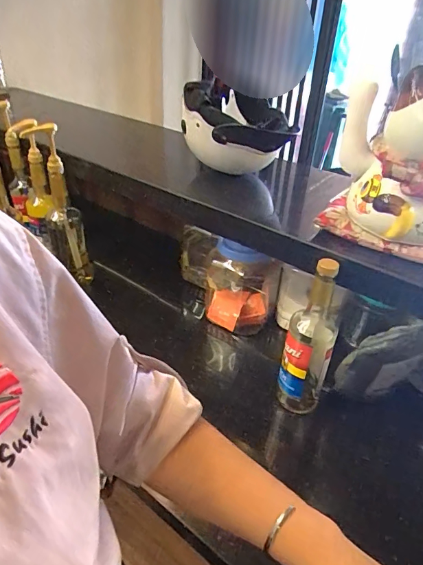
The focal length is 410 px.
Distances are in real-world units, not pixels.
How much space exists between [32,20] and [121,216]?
3.330 feet

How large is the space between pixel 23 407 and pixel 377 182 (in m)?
0.55

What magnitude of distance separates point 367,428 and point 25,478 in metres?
0.76

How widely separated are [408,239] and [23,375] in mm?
547

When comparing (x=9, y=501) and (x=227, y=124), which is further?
(x=227, y=124)

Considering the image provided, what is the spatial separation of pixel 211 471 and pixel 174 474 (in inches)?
1.36

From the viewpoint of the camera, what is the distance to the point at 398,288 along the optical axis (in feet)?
1.92

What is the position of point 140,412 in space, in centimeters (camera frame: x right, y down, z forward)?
(-6.5, 11.9, 37.0)

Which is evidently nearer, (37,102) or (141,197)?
(141,197)

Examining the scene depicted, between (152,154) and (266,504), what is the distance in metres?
1.23

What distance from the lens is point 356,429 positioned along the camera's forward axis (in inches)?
32.30

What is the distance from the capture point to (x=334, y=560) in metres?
0.33

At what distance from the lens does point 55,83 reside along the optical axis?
1.64 metres

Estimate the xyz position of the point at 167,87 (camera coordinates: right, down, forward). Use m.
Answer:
(-0.223, -0.979, 2.041)

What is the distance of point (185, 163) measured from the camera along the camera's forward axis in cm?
132.6

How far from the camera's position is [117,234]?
3.637ft

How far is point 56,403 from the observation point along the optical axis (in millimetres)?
215

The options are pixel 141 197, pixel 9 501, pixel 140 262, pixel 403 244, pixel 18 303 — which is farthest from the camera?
pixel 140 262

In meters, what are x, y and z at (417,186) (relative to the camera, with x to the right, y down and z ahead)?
(0.273, -0.127, 0.540)

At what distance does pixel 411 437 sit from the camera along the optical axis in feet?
2.52

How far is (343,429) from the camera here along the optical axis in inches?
32.78

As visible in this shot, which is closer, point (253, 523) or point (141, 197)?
point (253, 523)

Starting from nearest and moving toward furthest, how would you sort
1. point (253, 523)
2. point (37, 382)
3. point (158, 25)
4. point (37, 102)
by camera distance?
point (37, 382) < point (253, 523) < point (37, 102) < point (158, 25)
